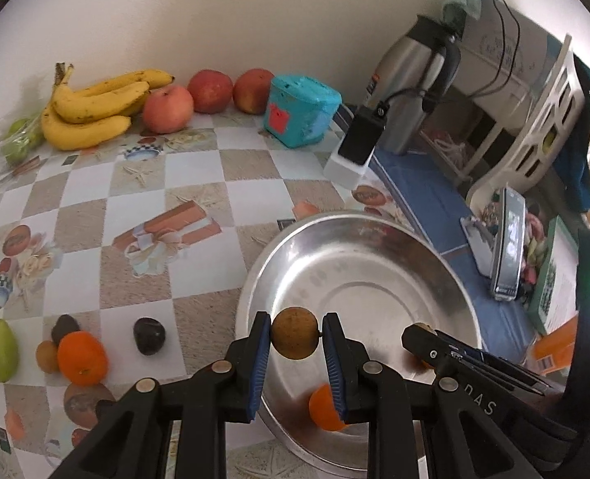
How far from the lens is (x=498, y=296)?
270mm

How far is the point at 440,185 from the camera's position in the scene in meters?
0.411

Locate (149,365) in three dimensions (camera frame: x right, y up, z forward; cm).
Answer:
(-10.6, -9.0, 14.5)

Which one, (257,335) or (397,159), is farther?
(397,159)

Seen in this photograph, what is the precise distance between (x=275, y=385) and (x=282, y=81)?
330 millimetres

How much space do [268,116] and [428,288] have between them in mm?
300

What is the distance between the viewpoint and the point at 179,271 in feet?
0.637

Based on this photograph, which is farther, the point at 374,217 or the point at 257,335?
the point at 374,217

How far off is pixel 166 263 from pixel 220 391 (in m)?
0.156

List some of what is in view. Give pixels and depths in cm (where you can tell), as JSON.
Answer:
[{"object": "teal box", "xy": [302, 111], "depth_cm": 28.8}, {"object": "white power strip", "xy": [345, 172], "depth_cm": 30.2}, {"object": "small brown fruit", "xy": [47, 357]}, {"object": "round brown fruit", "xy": [294, 333], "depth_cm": 11.2}, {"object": "steel bowl", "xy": [372, 251], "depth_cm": 25.4}, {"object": "steel kettle", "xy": [413, 82], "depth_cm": 33.1}]

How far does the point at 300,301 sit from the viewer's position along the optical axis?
20.7 centimetres

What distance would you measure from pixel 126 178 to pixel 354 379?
286 millimetres

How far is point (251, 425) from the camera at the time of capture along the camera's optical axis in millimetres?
140

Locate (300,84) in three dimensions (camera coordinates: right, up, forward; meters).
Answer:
(0.008, 0.201, 0.283)

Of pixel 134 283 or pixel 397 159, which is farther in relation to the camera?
pixel 397 159

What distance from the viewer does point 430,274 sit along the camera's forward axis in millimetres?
244

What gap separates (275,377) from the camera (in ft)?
0.533

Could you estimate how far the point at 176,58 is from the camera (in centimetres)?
31.5
